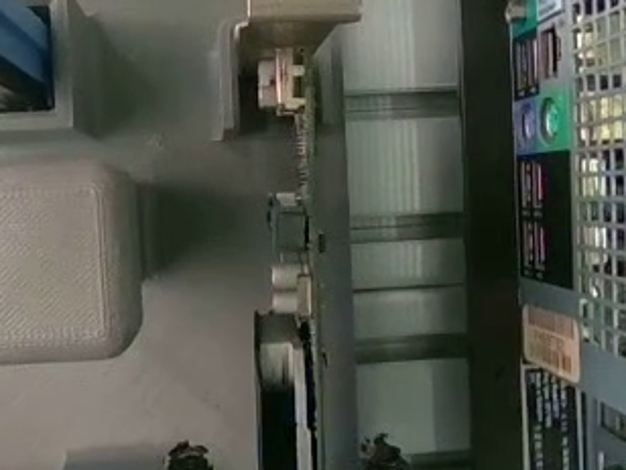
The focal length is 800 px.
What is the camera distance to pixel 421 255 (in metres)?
0.27

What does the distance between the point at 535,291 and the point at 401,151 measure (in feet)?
0.20

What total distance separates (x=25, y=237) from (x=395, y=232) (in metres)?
0.17

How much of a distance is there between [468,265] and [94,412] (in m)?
0.13

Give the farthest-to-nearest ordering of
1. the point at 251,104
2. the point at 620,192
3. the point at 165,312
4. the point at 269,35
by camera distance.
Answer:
the point at 165,312, the point at 251,104, the point at 620,192, the point at 269,35

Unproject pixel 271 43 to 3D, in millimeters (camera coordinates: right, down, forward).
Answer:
(-9, -39, 163)

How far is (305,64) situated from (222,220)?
88mm

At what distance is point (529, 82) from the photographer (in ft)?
0.77

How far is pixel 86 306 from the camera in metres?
0.11

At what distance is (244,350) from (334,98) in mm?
85

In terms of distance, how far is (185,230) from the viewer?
252mm

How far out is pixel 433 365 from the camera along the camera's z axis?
10.54 inches

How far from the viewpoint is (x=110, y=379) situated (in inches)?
9.87

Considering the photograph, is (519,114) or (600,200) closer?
(600,200)

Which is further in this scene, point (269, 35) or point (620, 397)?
point (620, 397)

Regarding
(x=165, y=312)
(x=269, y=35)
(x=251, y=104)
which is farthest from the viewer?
(x=165, y=312)

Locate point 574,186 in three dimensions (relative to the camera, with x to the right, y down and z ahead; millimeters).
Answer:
(67, -13, 212)

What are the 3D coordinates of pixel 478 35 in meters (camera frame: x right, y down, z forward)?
(0.050, -0.060, 0.246)

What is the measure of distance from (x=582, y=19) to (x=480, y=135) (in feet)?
0.17

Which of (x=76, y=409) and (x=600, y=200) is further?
(x=76, y=409)

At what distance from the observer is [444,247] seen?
0.873 feet

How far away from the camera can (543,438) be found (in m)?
0.26

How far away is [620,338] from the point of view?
0.19 metres
